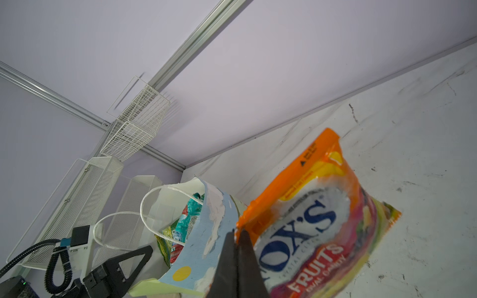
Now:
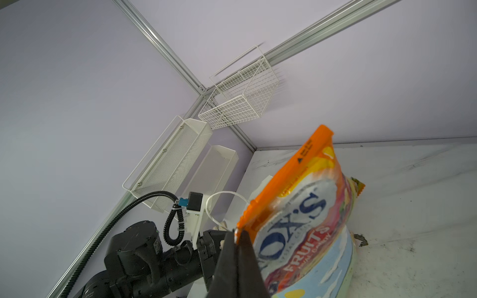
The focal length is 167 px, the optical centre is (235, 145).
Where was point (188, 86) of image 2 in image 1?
[88, 126]
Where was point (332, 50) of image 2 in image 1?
[198, 71]
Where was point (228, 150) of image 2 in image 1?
[148, 177]
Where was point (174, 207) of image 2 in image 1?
[54, 251]
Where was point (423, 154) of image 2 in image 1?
[286, 131]
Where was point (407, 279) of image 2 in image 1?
hidden
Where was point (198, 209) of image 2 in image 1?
[85, 242]
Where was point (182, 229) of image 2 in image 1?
[68, 270]
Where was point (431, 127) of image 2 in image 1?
[285, 112]
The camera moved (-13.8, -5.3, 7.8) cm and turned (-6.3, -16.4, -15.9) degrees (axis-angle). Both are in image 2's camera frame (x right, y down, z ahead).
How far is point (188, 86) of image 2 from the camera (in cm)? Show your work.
Match in image 1: (88, 126)
Lens distortion: small
Without the rotation = (88, 126) rotated by (6.3, 16.4, 15.9) degrees = (165, 84)
Disparity in x = 165 - 188 = -23 px
Pixels from centre = 165 - 235 = -70 px
Depth = (focal length × move right - pixels from centre × move ahead) / disparity = (167 × (-13.8) - (-70) × 7.8) / (-23) = (-2304.6 - (-546)) / (-23) = -1758.6 / (-23) = 76.5 cm
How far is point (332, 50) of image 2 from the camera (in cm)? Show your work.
Match in image 1: (198, 71)
Lens distortion: small, but non-square pixels can throw off triangulation
Estimated depth ≈ 41.1 cm
